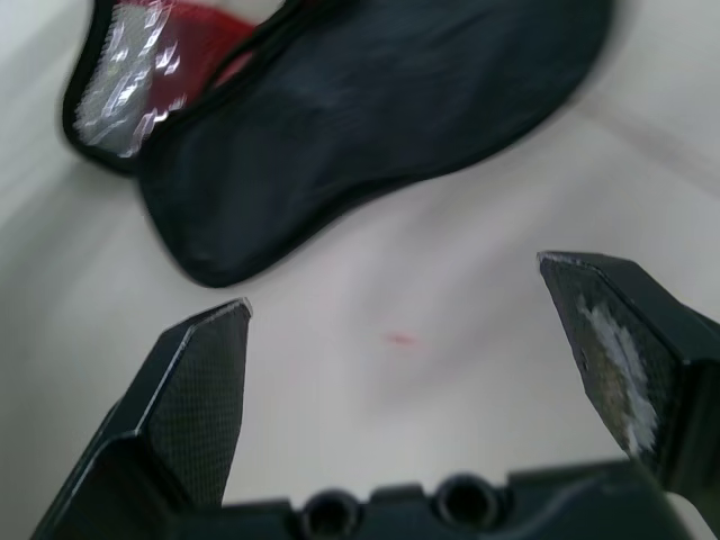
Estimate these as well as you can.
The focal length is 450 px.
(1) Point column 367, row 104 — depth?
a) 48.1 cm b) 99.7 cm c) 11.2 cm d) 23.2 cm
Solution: d
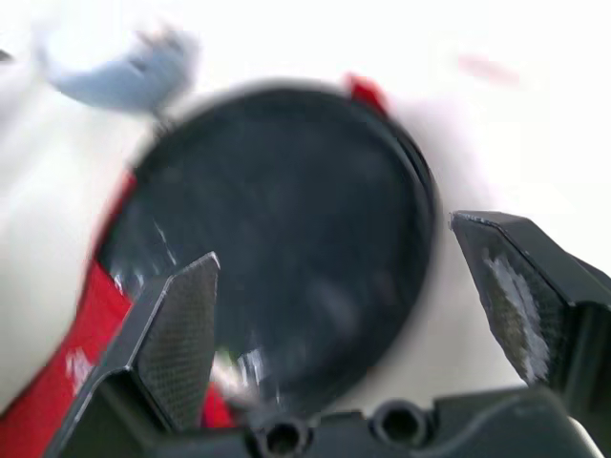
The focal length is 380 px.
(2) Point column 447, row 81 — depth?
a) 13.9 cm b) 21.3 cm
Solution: b
